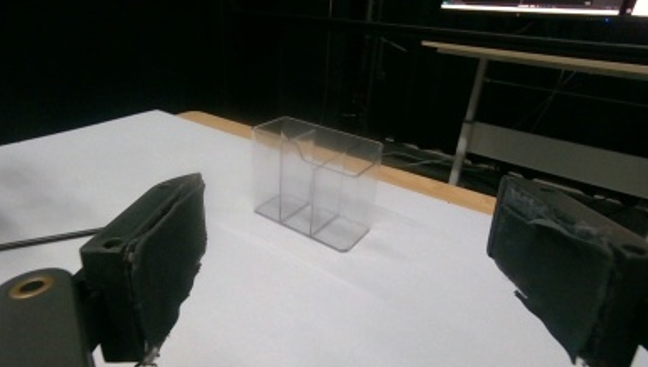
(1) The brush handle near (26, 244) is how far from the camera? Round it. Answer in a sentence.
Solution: The brush handle near (26, 244) appears at a camera distance of 34 centimetres.
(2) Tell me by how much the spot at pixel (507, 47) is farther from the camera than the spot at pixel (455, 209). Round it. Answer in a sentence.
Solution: The extra depth of the spot at pixel (507, 47) over the spot at pixel (455, 209) is 49 centimetres.
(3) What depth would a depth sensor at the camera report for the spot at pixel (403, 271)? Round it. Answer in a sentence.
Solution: The spot at pixel (403, 271) is at a depth of 35 centimetres.
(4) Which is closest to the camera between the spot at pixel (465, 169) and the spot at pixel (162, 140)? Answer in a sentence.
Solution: The nearer to the camera, of the spot at pixel (465, 169) and the spot at pixel (162, 140), is the spot at pixel (162, 140).
